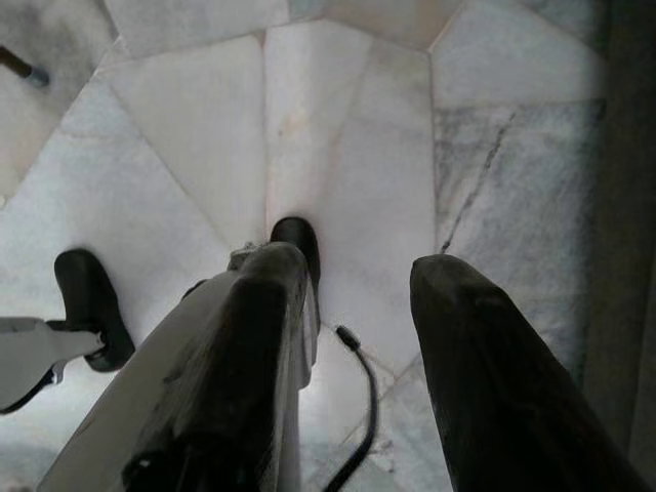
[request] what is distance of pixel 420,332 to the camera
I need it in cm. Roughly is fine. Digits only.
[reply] 9
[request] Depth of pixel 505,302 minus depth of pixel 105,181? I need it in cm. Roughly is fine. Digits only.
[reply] -55
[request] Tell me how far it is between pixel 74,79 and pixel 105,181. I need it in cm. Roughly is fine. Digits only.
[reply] 15
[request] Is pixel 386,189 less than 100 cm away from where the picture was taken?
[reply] Yes.
